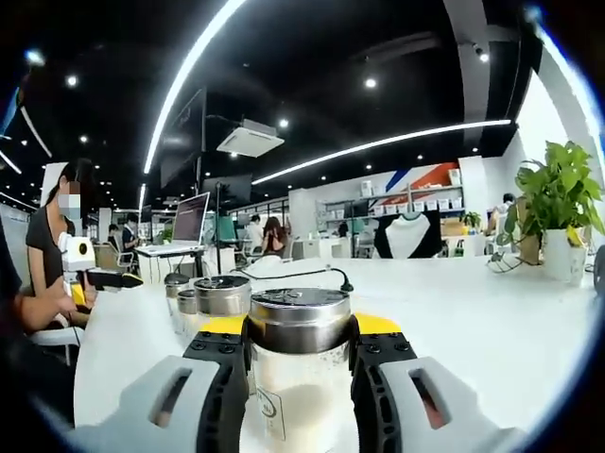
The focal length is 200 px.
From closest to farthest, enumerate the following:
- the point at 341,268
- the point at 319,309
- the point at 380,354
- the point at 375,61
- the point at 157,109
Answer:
the point at 380,354
the point at 319,309
the point at 341,268
the point at 375,61
the point at 157,109

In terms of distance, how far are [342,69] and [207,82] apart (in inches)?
73.05

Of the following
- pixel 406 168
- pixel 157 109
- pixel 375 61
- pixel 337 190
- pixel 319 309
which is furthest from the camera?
pixel 337 190

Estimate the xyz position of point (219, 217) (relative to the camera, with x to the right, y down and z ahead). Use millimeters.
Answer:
(-833, -88, 1959)

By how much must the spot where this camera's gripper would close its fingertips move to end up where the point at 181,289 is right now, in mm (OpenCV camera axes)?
(-198, 44, 135)

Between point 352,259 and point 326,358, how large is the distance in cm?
103.7

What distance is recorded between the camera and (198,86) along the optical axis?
2.060 meters

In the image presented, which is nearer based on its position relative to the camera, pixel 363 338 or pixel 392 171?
pixel 363 338

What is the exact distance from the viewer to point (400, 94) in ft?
7.679

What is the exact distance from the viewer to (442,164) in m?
3.824

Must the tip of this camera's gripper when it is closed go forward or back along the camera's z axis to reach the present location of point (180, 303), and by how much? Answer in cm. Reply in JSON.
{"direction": "forward", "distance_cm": 7.9}

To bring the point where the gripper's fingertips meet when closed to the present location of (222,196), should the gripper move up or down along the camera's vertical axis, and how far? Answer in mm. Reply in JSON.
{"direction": "up", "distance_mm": 371}

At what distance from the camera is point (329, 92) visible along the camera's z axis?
8.283ft

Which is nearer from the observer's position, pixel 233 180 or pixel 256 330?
pixel 256 330

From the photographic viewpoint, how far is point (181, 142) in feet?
2.569

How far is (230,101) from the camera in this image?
255.2 cm

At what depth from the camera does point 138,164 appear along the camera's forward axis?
3638 millimetres

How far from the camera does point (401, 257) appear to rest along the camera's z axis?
3.294 feet

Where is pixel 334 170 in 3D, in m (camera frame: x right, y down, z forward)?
(0.975, -1.604, 5.549)

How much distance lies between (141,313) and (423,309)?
1.900 feet

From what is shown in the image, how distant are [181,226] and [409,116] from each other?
3.849m

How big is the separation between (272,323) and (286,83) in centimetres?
304.6

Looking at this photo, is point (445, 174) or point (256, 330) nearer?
point (256, 330)

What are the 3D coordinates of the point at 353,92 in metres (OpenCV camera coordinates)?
(0.798, -2.027, 2.452)

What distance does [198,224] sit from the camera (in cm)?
79.9

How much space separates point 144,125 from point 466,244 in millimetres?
5322

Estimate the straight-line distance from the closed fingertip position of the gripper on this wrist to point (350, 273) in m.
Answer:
0.638
